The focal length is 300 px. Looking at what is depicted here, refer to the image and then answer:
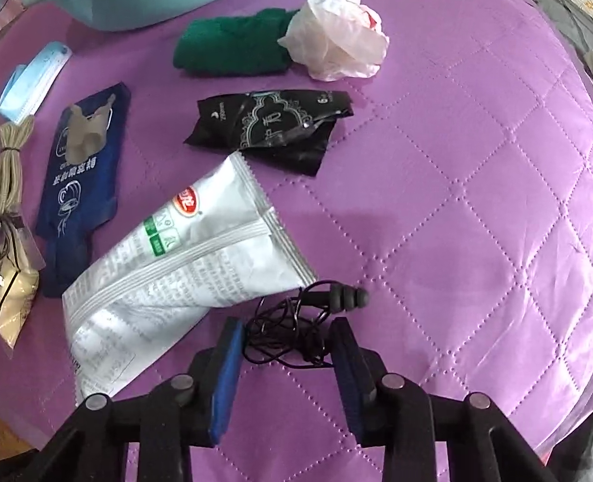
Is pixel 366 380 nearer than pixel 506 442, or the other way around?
pixel 506 442

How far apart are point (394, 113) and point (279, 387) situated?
154 millimetres

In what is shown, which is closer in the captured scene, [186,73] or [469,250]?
[469,250]

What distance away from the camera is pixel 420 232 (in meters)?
0.134

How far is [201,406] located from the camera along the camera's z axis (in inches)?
2.68

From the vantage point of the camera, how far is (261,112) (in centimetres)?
12.9

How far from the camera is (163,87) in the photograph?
167 millimetres

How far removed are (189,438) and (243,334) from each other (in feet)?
0.184

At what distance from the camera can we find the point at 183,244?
0.114 metres

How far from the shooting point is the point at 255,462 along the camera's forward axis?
0.395 ft

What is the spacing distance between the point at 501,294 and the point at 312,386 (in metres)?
0.107

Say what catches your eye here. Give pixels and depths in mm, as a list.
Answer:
- black packet [273, 122]: 126 mm
- white pouch [192, 263]: 108 mm
- purple quilt [461, 204]: 134 mm
- white bag [336, 36]: 101 mm
- tangled black earphones [293, 325]: 120 mm

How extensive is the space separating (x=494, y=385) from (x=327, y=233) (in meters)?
0.122

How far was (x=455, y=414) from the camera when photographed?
0.214 feet

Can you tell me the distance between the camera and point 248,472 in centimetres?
11.9

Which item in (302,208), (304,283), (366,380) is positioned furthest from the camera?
(302,208)

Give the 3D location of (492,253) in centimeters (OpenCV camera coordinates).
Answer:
(10.1, 0.6, 12.8)

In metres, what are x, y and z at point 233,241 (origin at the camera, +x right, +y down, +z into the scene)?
(-0.025, 0.000, 0.115)
